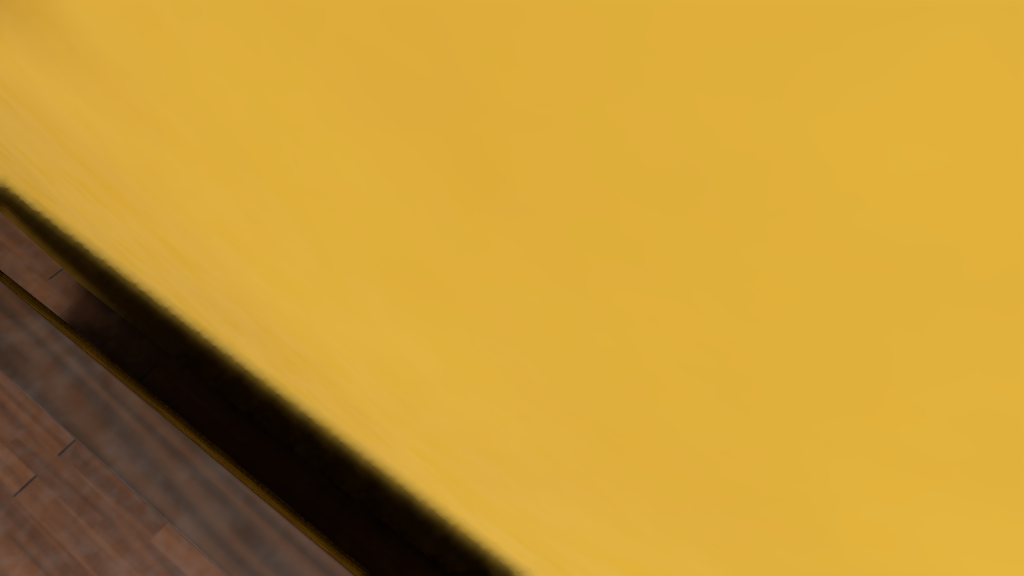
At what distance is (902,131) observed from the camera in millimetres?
85

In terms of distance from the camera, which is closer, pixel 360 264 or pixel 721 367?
pixel 721 367

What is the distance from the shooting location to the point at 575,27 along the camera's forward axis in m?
0.10

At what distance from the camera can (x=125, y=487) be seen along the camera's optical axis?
1.50 m

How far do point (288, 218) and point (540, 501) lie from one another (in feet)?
0.72

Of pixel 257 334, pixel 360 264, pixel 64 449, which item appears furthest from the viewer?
pixel 64 449

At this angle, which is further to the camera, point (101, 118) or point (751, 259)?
point (101, 118)

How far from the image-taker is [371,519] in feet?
4.82

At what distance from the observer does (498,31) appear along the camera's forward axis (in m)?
0.12

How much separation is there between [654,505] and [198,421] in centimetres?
160.9

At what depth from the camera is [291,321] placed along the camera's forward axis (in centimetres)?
42.0

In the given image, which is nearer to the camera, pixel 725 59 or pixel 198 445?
pixel 725 59

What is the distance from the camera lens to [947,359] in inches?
4.32

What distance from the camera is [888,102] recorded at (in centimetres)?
8.4

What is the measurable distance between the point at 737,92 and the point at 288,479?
1.61 metres

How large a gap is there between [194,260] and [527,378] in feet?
1.12

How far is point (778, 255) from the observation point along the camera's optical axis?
116 mm

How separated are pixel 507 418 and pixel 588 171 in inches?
7.17

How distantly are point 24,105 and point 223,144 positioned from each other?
288mm

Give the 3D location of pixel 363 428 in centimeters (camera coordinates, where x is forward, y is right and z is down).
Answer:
(58.0, -13.9, 13.2)

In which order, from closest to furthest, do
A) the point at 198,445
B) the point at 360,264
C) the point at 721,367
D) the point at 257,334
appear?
the point at 721,367 → the point at 360,264 → the point at 257,334 → the point at 198,445

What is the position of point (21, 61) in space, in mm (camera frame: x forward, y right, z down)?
(342, -271, -125)

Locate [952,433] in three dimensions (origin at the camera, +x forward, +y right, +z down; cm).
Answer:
(12.3, 8.7, 2.9)
